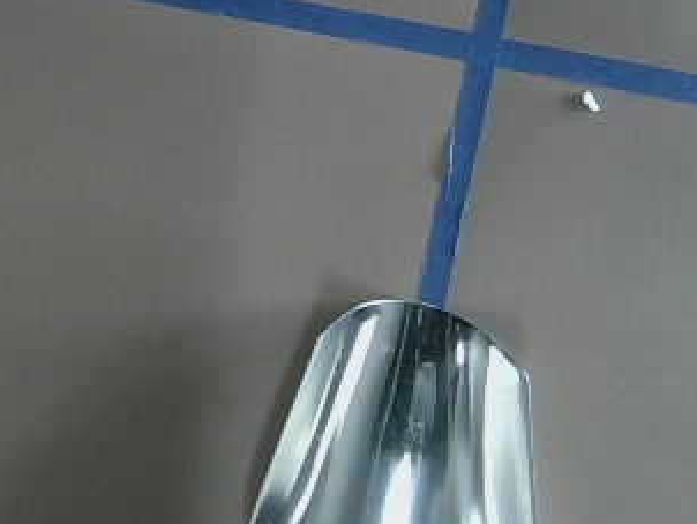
Q: Estimate the distance from the camera to pixel column 681, row 322. Measure in millimetres. Digits only.
A: 380
Q: For the log: distance between pixel column 192, row 248 and pixel column 617, row 178 (millimetres)? Digits only.
A: 148
Q: How far off is pixel column 617, row 178 from whoever took this picture (millimetres)? Digits only.
A: 374
